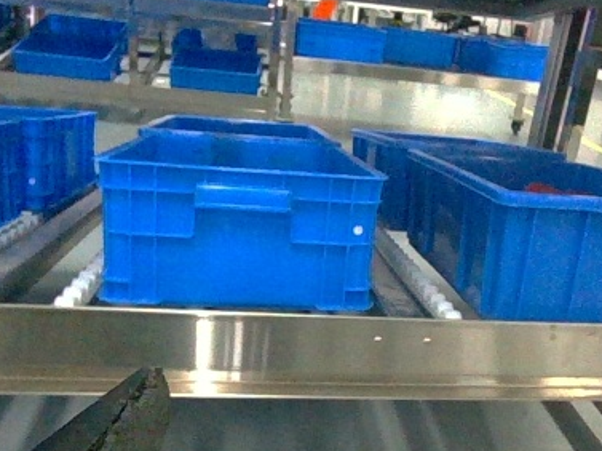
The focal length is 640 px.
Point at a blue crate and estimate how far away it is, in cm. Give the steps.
Location: (219, 221)
Edges: (104, 216), (373, 225)
Span in the image = √((373 - 104)² + (225 - 216)²) = 269 px
True span ≈ 30.5 cm
Distance = focal length · true span / span in the image = 640 · 30.5 / 269 = 72.6 cm
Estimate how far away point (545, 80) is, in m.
1.492
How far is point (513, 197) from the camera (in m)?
0.713
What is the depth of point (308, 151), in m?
1.145
